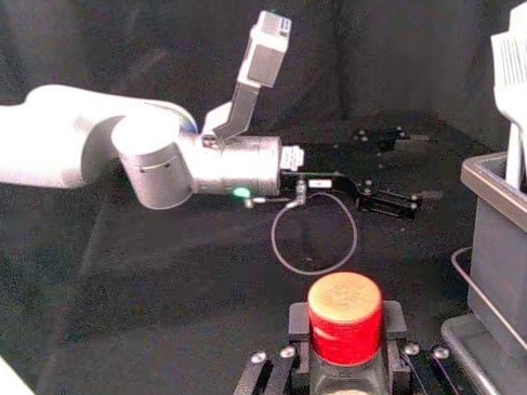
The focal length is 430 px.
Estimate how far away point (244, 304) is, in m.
0.409
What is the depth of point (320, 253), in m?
0.473
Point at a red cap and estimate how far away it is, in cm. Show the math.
Location: (344, 300)
Edges: (345, 273), (345, 365)
Size in pixels = 365 - 273 = 92 px
Physical size ≈ 3.4 cm
Depth = focal length × physical size / size in pixels = 430 × 3.4 / 92 = 15.9 cm
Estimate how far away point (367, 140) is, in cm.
42.9
